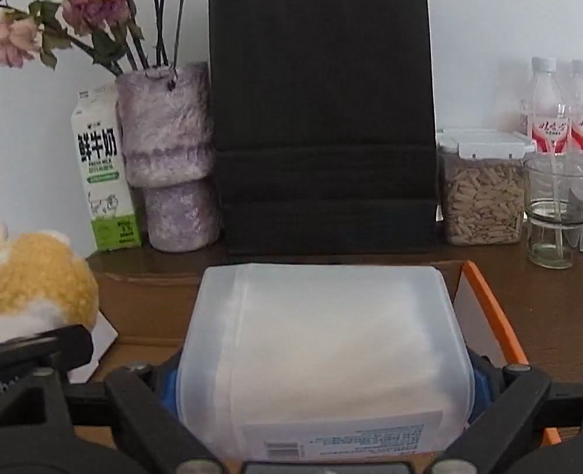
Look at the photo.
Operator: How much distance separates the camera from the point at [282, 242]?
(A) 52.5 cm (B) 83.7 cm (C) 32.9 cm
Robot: A
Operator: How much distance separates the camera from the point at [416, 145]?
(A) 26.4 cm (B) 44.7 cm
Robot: B
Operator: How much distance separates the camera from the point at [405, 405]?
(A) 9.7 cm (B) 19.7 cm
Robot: A
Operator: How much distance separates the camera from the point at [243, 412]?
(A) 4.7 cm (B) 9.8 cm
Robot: B
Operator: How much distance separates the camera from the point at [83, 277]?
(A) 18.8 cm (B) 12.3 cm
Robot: A
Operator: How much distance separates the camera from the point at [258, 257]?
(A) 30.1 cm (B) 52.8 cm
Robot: B
